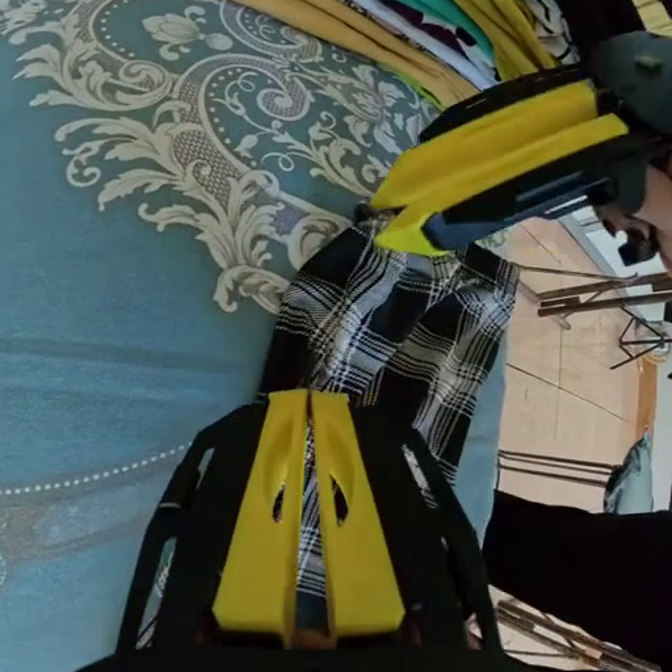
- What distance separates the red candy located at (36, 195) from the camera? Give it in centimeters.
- I can't see the red candy here.
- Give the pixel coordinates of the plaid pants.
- (389, 324)
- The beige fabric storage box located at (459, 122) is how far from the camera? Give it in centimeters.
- This image doesn't seem to have a beige fabric storage box in it.
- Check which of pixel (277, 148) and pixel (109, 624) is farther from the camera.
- pixel (277, 148)
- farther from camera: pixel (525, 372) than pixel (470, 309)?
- Yes.
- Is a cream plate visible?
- No.
